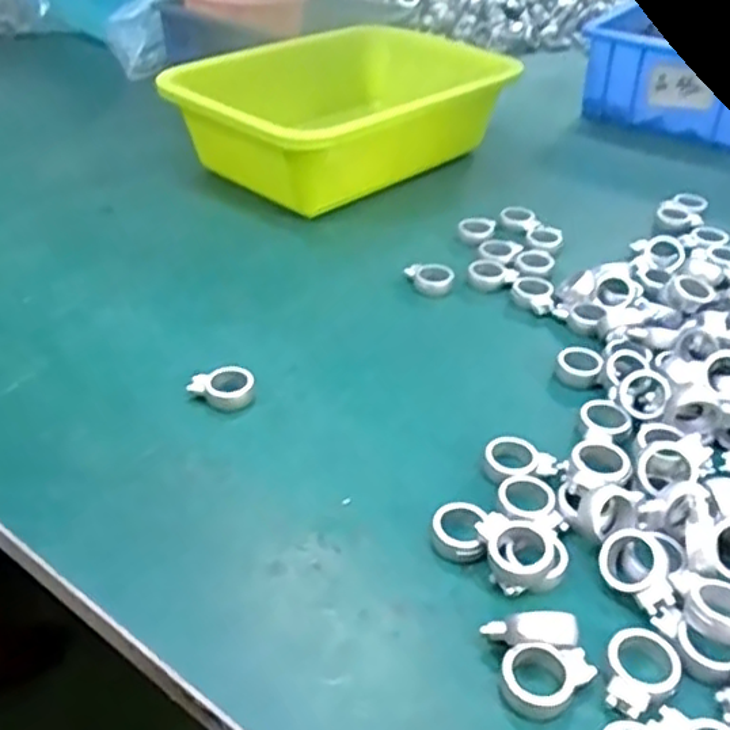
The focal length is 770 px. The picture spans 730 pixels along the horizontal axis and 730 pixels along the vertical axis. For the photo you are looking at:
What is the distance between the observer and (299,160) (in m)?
0.545

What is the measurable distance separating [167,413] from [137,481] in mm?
51

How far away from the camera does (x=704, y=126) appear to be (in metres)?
0.713

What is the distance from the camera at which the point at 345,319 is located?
481 mm

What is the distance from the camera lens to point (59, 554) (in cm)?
32.1

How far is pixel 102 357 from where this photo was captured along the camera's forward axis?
0.440 metres

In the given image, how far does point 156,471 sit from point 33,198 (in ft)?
1.059

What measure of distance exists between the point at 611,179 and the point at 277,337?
35.9cm

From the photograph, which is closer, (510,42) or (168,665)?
(168,665)

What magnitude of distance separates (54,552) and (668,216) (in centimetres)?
48.2

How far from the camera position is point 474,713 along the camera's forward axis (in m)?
0.274

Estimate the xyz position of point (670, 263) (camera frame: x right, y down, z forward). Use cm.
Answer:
(20.8, -6.9, 52.2)

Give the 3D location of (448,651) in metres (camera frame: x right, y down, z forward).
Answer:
(0.032, 0.110, 0.294)

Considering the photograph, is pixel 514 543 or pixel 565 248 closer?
pixel 514 543

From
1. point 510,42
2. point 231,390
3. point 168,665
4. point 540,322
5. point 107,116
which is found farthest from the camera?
point 510,42

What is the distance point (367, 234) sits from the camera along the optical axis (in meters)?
0.576

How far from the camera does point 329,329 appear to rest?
475 millimetres

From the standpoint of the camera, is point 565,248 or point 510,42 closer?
point 565,248

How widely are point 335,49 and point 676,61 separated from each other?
1.021ft

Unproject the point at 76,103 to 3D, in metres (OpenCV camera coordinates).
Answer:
(-0.283, -0.257, 0.757)

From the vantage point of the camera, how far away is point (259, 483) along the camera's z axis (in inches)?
14.19

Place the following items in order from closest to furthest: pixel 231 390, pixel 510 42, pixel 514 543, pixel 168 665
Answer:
pixel 168 665 → pixel 514 543 → pixel 231 390 → pixel 510 42

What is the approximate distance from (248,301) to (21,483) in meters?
0.184
